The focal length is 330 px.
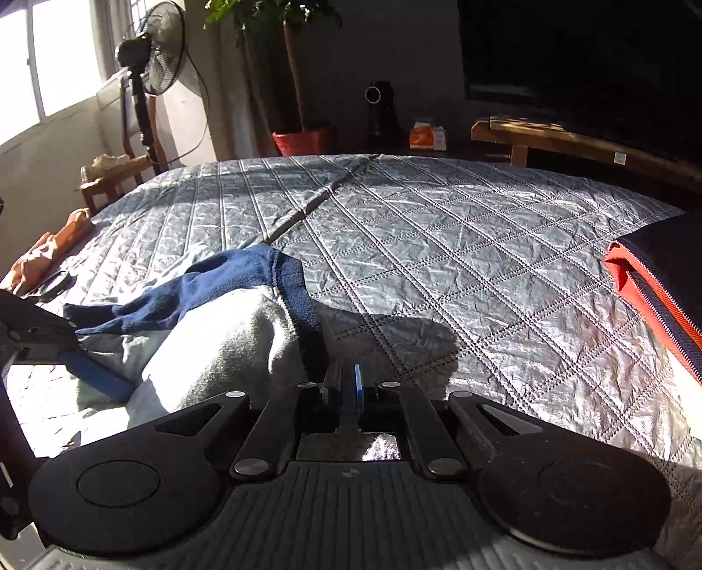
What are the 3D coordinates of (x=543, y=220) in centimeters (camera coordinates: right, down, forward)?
(22.0, -8.5, 31.9)

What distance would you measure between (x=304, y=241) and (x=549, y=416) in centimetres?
27.2

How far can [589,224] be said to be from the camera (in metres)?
0.31

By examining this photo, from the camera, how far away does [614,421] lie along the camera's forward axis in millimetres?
133

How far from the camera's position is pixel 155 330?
0.21 metres

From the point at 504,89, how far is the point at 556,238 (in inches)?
32.32

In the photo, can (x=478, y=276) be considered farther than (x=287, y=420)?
Yes

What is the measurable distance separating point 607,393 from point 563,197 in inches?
12.25

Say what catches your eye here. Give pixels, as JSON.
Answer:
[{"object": "zipper", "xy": [650, 281]}]

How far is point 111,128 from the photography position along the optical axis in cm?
171.8

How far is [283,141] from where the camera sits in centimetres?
106.6

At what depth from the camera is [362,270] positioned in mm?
280

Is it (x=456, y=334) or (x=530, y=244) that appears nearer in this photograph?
(x=456, y=334)

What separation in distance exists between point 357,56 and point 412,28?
0.744ft

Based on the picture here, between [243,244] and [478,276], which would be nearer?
[478,276]

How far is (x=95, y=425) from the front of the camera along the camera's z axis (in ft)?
0.54

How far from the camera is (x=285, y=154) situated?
1.10 m

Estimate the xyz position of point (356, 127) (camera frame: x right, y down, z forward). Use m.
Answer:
(0.021, -0.632, 1.123)
